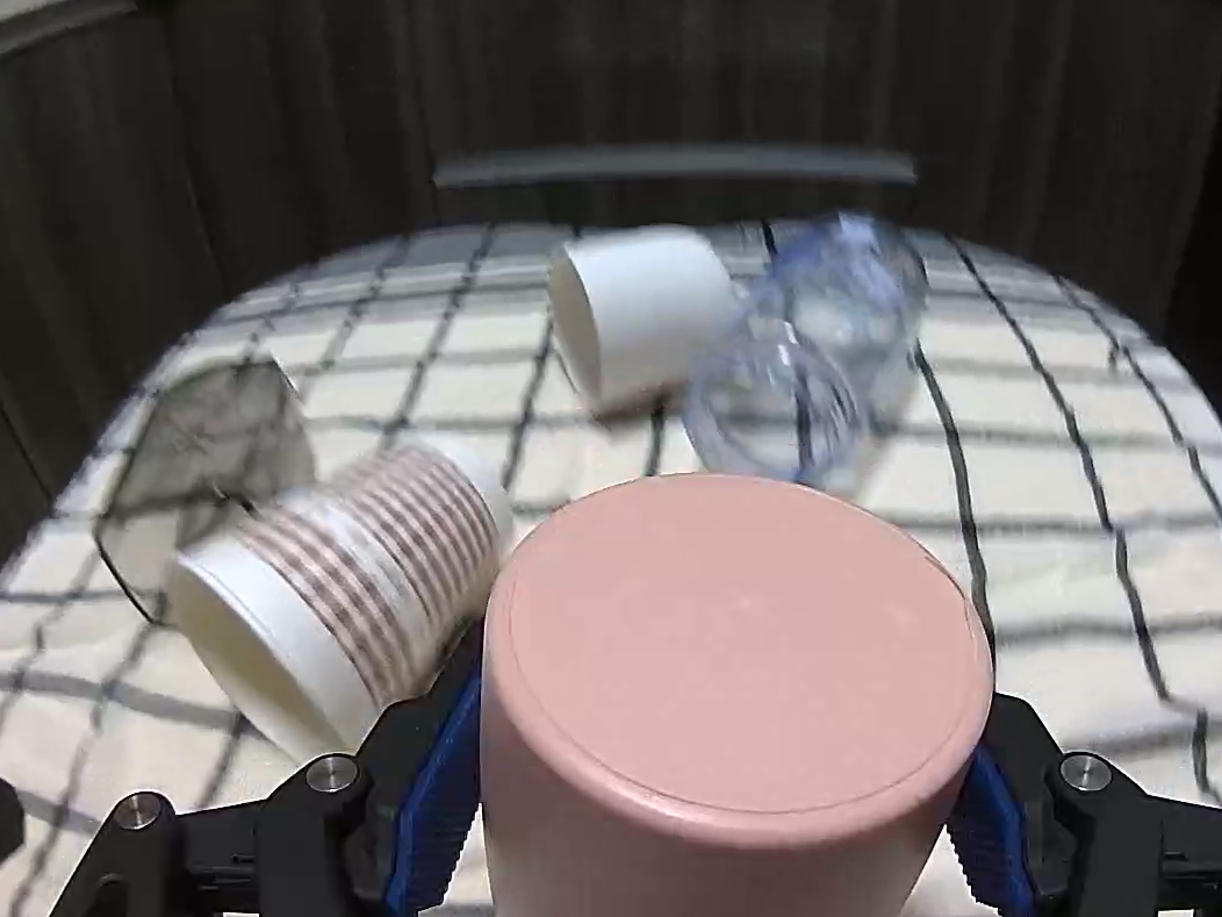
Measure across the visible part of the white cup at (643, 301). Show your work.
Real size ≈ 6.7 cm
Edges: (626, 232), (666, 391)
Size in pixels = √((666 - 626)² + (391 - 232)²) = 164 px
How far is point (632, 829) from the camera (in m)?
0.06
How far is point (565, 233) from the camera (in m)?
0.46
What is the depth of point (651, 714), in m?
0.07
